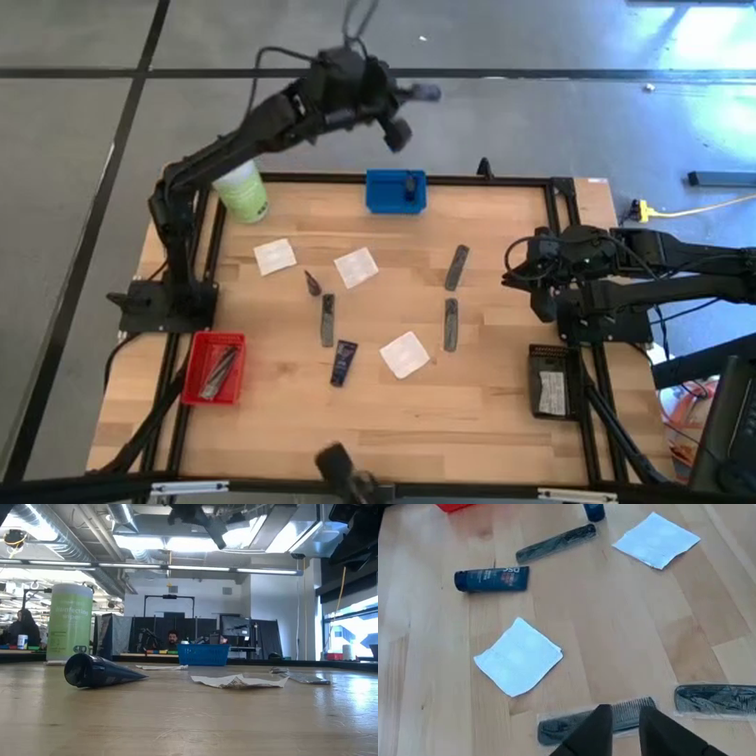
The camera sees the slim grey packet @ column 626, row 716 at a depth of 31.6 cm.
